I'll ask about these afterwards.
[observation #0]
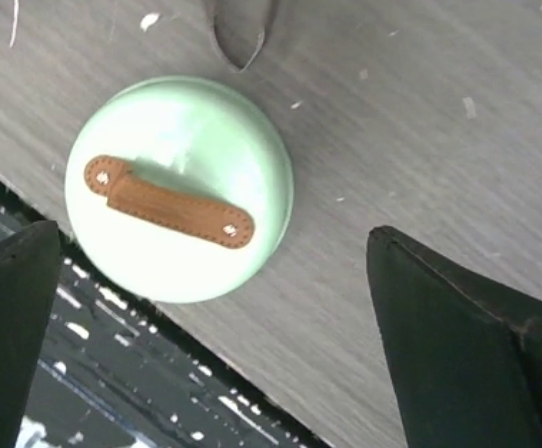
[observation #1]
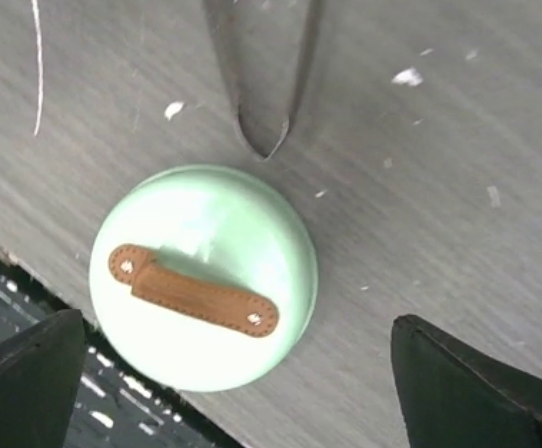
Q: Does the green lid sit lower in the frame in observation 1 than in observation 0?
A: yes
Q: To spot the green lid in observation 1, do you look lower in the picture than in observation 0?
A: yes
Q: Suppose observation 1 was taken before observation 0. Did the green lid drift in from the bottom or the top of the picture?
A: the bottom
